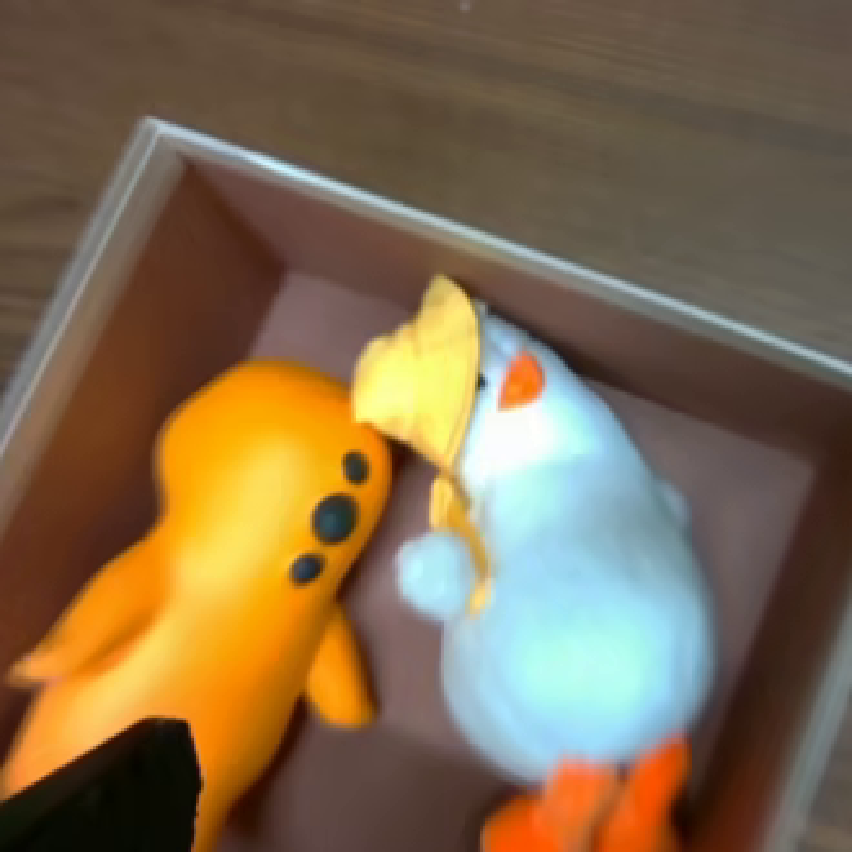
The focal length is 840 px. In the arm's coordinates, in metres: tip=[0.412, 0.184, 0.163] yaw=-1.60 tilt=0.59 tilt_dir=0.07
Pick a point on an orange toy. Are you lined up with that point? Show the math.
Orange toy: pixel (202, 633)
Going straight down, the gripper lands at: (549, 677)
Error right in the image ≈ -0.089 m
Error up in the image ≈ 0.008 m
Image right, in the arm's axes = (cos(yaw), sin(yaw)) = (cos(-1.60), sin(-1.60)) = (-0.029, -1.000)
Image up, in the arm's axes = (-sin(yaw), cos(yaw)) = (1.000, -0.029)
Move = error right × image right + error up × image up = -0.089 × (-0.029, -1.000) + 0.008 × (1.000, -0.029) = (0.011, 0.089) m
New position = tip + move = (0.412, 0.184) + (0.011, 0.089) = (0.423, 0.273) m
Distance to move = √(0.011² + 0.089²) = 0.090 m
Lined up (within 0.02 m)? 0.090 ≥ 0.02, so no
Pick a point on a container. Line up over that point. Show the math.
Container: pixel (249, 259)
Going straight down, the gripper lands at: (549, 677)
Error right in the image ≈ -0.095 m
Error up in the image ≈ 0.120 m
Image right, in the arm's axes = (cos(yaw), sin(yaw)) = (cos(-1.60), sin(-1.60)) = (-0.029, -1.000)
Image up, in the arm's axes = (-sin(yaw), cos(yaw)) = (1.000, -0.029)
Move = error right × image right + error up × image up = -0.095 × (-0.029, -1.000) + 0.120 × (1.000, -0.029) = (0.123, 0.092) m
New position = tip + move = (0.412, 0.184) + (0.123, 0.092) = (0.535, 0.276) m
Distance to move = √(0.123² + 0.092²) = 0.154 m
Lined up already (within 0.02 m)? 0.154 ≥ 0.02, so no
